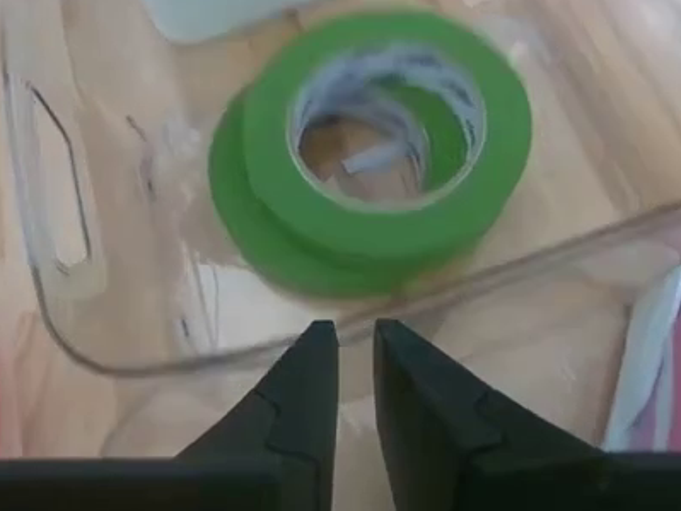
Operator: Measure the straight-line distance from the spot at pixel [210, 445] to the spot at pixel [152, 185]. I need it in cm.
Robot: 24.8 centimeters
Operator: Any idea how far the spot at pixel [611, 91] is from the spot at pixel [149, 159] (cm)?
Robot: 24.7 centimeters
Operator: What is the direct line distance between the spot at pixel [14, 387] and the spot at pixel [145, 146] (cm)?
Robot: 13.8 centimeters
Operator: How far is the spot at pixel [14, 387] from me, looking through this camera (cm)?
Robot: 25.0 centimeters
Operator: Tell me the distance between the camera and the spot at pixel [145, 146]. I need it in cm.
Robot: 29.5 centimeters
